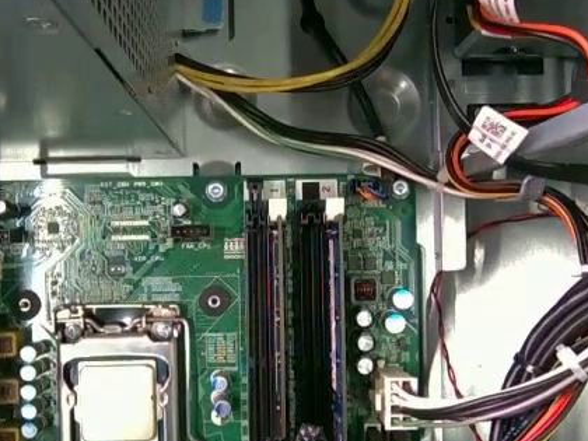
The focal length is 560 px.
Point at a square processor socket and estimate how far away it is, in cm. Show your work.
Location: (115, 412)
Edge pixels: (76, 403), (157, 403)
Apparent size = 157 − 76 = 81 px
True size ≈ 3.2 cm
Depth = focal length × true size / apparent size = 560 × 3.2 / 81 = 22.1 cm
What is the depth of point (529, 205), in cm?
23.4
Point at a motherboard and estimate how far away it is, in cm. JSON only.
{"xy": [53, 356], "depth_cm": 21.8}
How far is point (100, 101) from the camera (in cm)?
14.2
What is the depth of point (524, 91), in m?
0.226
